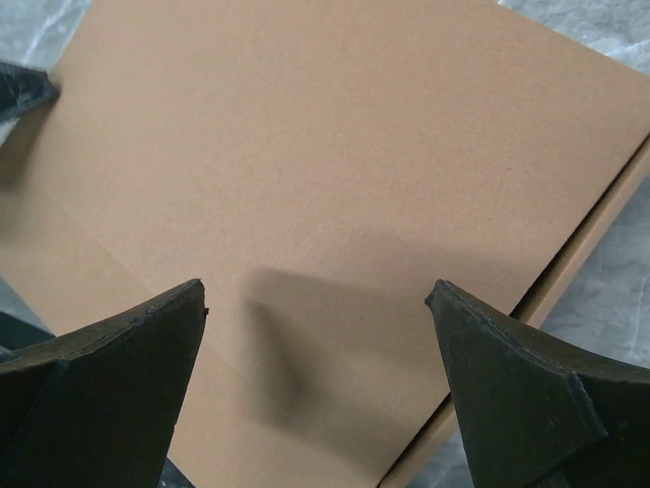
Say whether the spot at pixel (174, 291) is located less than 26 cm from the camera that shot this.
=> Yes.
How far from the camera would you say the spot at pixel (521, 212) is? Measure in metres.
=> About 0.14 m.
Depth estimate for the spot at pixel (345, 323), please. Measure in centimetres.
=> About 16 cm.
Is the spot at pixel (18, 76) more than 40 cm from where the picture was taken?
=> No.
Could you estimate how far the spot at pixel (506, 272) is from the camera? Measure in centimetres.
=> About 14 cm.
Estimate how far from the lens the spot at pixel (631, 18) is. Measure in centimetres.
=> About 20 cm.
